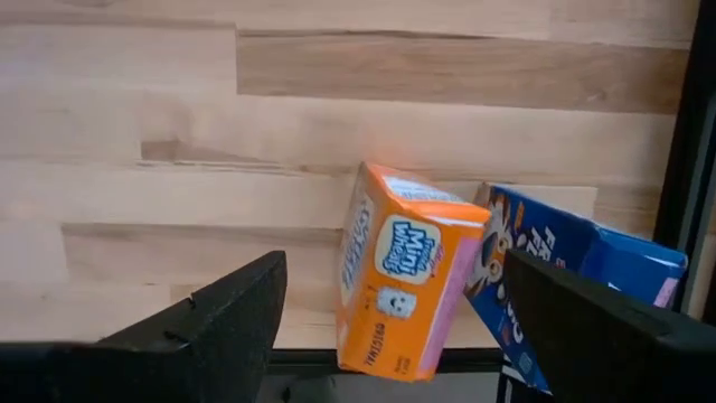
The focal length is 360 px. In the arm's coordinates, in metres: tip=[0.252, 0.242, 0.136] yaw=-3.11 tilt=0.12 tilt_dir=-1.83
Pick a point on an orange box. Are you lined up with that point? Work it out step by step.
Orange box: pixel (414, 231)
Going straight down, the gripper lands at: (391, 239)
Gap right in the image ≈ 0.008 m
Gap up in the image ≈ 0.004 m
Image right, in the arm's axes = (cos(yaw), sin(yaw)) = (cos(-3.11), sin(-3.11)) = (-1.000, -0.032)
Image up, in the arm's axes = (-sin(yaw), cos(yaw)) = (0.032, -1.000)
Move = gap right × image right + gap up × image up = 0.008 × (-1.000, -0.032) + 0.004 × (0.032, -1.000) = (-0.008, -0.004) m
Target = tip + move = (0.252, 0.242) + (-0.008, -0.004) = (0.244, 0.238) m
Length of the move = √((-0.008)² + (-0.004)²) = 0.009 m
Lined up (within 0.02 m)? 0.009 < 0.02, so yes
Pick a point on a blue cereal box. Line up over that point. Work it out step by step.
Blue cereal box: pixel (632, 264)
Going straight down, the gripper lands at: (391, 239)
Gap right in the image ≈ 0.093 m
Gap up in the image ≈ -0.011 m
Image right, in the arm's axes = (cos(yaw), sin(yaw)) = (cos(-3.11), sin(-3.11)) = (-1.000, -0.032)
Image up, in the arm's axes = (-sin(yaw), cos(yaw)) = (0.032, -1.000)
Move = gap right × image right + gap up × image up = 0.093 × (-1.000, -0.032) + (-0.011) × (0.032, -1.000) = (-0.093, 0.008) m
Target = tip + move = (0.252, 0.242) + (-0.093, 0.008) = (0.159, 0.250) m
Length of the move = √((-0.093)² + 0.008²) = 0.093 m
Lined up before moving (within 0.02 m)? 0.093 ≥ 0.02, so no
